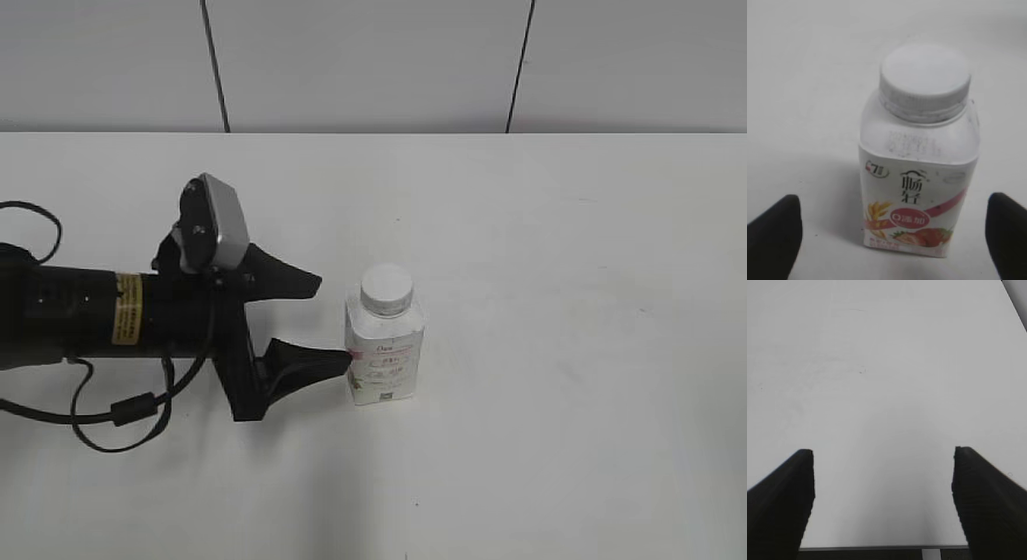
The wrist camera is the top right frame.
Pointing the fingers straight at the bottle at (918, 186) calls for a shift of 11 millimeters right and 7 millimeters up.
Counting only the direction the gripper points, the bottle at (918, 186) is ahead of the jaw tips by 11 millimeters.
